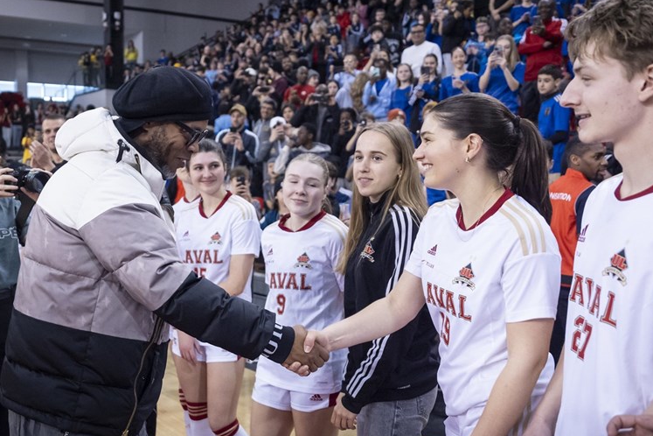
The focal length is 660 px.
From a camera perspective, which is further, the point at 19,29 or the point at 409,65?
the point at 19,29

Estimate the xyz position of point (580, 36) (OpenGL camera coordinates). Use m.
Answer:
(0.55, 0.39, -1.41)

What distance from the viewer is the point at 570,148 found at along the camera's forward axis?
4515 mm

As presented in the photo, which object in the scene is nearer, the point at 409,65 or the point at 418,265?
the point at 418,265

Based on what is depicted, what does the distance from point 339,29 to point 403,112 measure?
264 inches

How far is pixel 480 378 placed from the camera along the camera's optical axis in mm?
1753

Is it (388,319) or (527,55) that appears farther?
(527,55)

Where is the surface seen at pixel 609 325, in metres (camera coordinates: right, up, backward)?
(0.57, -0.22, -1.33)

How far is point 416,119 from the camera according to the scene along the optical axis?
315 inches

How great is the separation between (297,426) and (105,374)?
133 centimetres

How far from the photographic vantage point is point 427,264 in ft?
6.29

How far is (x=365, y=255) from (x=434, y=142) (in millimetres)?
661

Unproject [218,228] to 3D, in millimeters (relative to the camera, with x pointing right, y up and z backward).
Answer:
(-600, -60, -3643)

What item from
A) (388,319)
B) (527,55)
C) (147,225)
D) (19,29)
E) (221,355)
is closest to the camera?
(147,225)

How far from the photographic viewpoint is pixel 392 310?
209 cm

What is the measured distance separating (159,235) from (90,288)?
0.24 meters

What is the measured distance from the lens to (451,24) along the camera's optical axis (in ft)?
31.4

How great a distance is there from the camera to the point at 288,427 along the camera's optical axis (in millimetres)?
3038

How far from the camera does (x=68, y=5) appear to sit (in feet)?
72.8

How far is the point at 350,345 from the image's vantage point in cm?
217

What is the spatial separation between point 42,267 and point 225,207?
6.22 ft

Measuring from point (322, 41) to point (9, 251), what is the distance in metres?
10.5

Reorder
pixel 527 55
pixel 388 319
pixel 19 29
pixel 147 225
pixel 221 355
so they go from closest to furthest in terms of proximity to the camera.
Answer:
pixel 147 225
pixel 388 319
pixel 221 355
pixel 527 55
pixel 19 29
